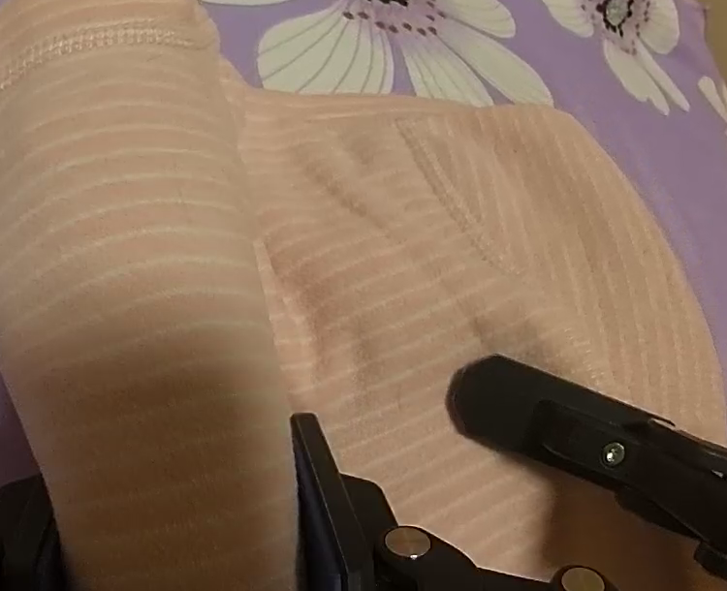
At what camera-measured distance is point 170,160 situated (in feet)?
0.30

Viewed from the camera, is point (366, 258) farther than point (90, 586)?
Yes

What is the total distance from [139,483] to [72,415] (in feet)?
0.05

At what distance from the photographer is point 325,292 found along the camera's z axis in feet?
0.47

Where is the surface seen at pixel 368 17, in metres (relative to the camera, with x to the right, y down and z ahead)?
(0.009, -0.138, 0.280)

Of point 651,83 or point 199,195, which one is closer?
point 199,195

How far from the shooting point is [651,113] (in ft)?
1.46

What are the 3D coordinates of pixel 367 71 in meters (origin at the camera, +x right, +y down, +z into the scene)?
(0.005, -0.098, 0.253)

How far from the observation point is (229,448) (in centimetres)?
8.4

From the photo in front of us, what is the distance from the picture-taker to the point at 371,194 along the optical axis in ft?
0.54

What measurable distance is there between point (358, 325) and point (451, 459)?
0.04 metres

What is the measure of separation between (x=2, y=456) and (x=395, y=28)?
26.5 cm

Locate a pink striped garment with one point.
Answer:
[445, 234]

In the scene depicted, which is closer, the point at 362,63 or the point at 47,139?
the point at 47,139

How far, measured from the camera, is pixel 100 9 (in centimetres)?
9.6

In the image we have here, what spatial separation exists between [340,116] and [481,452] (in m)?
0.11

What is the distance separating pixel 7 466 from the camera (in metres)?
0.11

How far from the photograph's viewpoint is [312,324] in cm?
13.9
